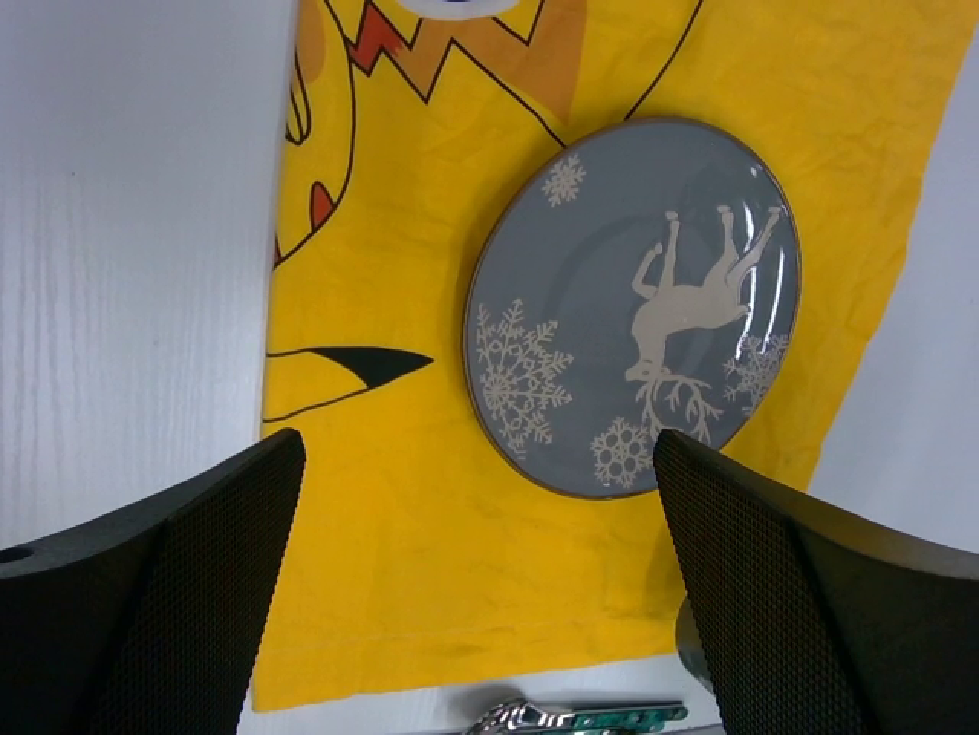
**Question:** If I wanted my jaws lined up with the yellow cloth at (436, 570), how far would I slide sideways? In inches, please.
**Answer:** 1.1 inches to the left

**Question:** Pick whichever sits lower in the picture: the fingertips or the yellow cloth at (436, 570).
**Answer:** the yellow cloth at (436, 570)

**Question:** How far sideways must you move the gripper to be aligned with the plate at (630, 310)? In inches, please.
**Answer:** 3.3 inches to the right

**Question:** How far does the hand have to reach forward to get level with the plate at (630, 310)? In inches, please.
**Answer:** 6.3 inches

